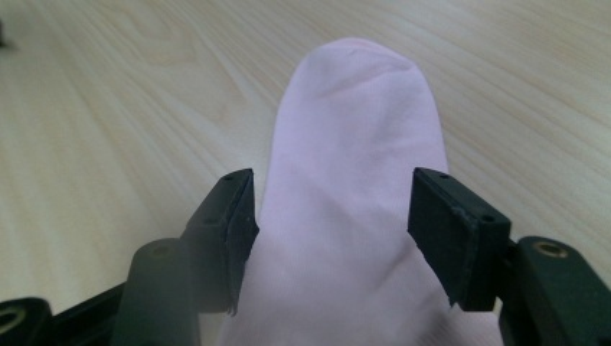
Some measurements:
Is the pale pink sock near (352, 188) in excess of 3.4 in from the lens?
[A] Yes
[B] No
[A]
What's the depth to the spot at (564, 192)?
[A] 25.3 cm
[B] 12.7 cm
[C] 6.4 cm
[B]
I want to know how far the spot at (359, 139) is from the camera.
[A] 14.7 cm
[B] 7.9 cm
[A]
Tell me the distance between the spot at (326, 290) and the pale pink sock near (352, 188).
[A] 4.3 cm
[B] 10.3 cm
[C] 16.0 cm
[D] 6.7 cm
[A]
